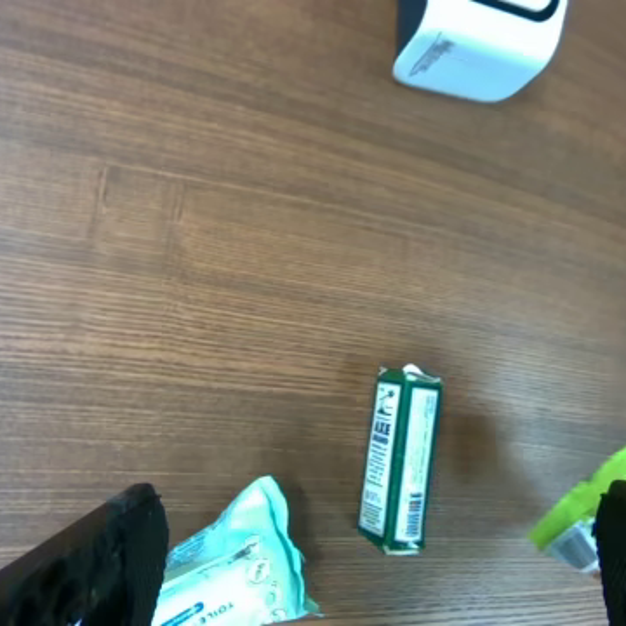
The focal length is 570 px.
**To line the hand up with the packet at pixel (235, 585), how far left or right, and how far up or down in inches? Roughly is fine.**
left by 3 inches and down by 6 inches

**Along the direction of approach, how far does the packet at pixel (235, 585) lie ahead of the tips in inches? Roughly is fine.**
4 inches

